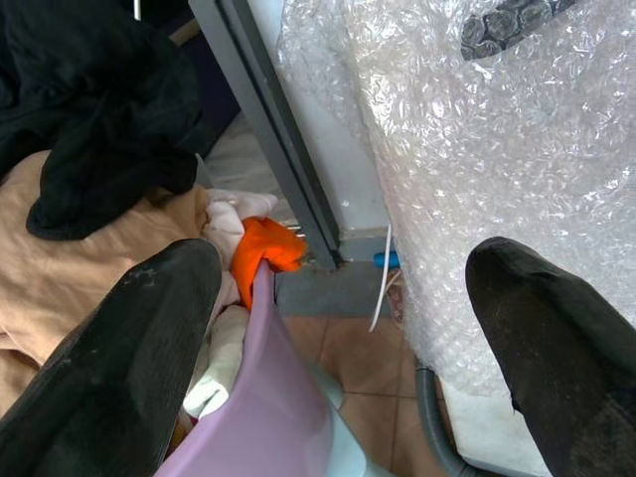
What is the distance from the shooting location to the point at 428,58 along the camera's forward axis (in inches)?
7.08

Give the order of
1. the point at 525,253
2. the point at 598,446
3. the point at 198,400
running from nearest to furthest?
the point at 598,446 < the point at 525,253 < the point at 198,400

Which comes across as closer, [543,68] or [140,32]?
[543,68]

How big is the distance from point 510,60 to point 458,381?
235 millimetres

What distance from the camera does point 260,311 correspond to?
1.093ft

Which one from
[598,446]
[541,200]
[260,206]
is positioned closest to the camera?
[598,446]

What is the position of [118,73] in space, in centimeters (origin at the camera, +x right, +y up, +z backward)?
(-15.9, 12.5, -31.0)

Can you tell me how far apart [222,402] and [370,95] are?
218 mm

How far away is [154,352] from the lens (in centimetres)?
6.5

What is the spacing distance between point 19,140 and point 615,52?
379 millimetres

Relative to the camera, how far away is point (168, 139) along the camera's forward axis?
353 mm

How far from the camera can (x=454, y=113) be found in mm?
189

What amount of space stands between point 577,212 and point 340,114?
0.15m

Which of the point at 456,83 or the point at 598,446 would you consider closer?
the point at 598,446

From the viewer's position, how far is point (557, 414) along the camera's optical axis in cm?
6.8

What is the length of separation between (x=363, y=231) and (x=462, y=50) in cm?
97.6

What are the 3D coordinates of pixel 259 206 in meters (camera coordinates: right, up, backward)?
(-0.071, 0.033, -0.439)

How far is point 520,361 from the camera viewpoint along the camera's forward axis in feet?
0.26

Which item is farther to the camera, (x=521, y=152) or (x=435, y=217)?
(x=435, y=217)

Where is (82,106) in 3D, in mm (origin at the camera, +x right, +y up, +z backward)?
(-192, 102, -318)

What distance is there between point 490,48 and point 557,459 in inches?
6.03

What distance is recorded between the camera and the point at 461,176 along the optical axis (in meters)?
0.21

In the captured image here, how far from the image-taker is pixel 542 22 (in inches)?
6.13
